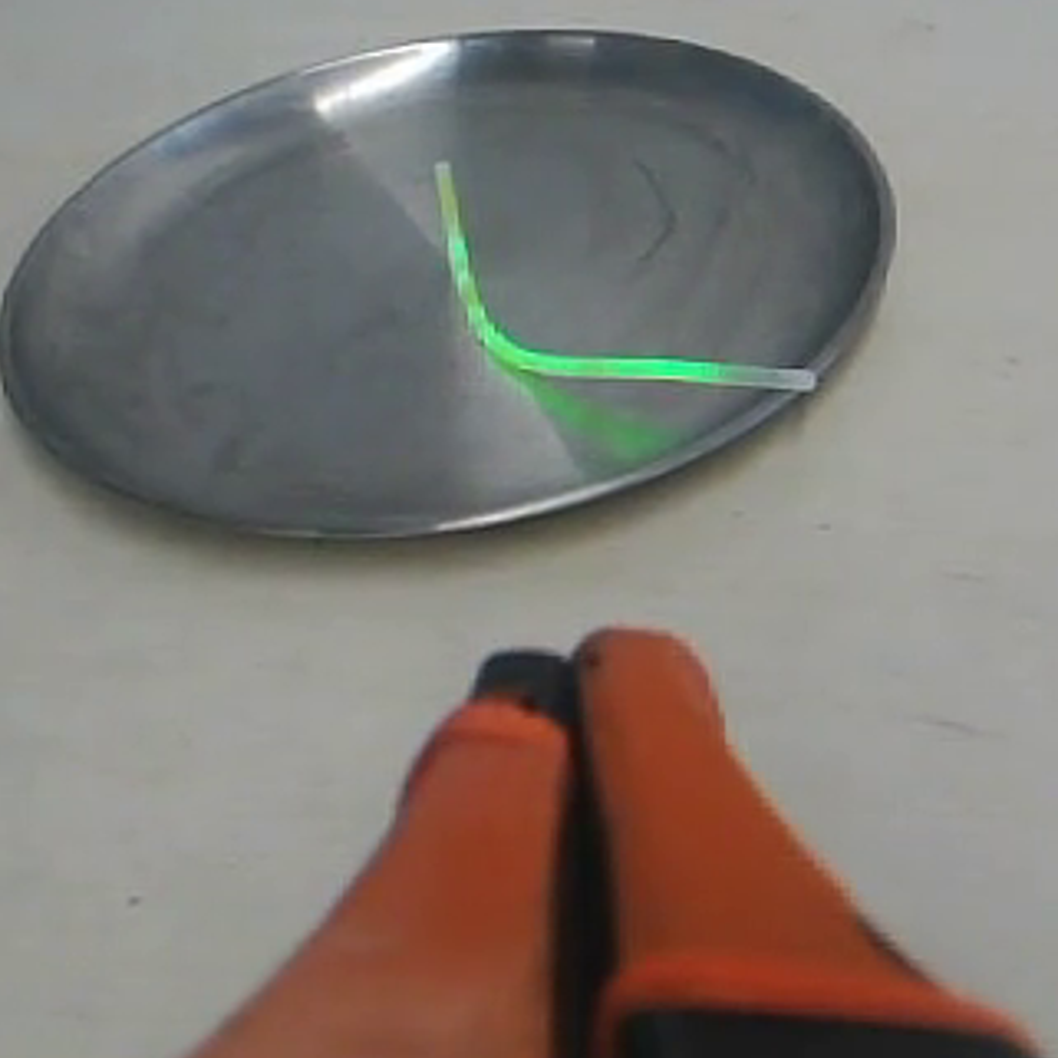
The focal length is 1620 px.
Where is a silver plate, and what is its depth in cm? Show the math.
Location: (232, 334)
Edges: (1, 374), (887, 196)
Size in pixels = √((887 − 1)² + (374 − 196)²) = 904 px
True size ≈ 25.0 cm
Distance from the camera = focal length × true size ÷ size in pixels = 1620 × 25.0 ÷ 904 = 44.8 cm
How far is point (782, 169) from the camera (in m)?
0.49
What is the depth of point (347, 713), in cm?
34.6
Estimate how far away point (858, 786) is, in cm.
31.4
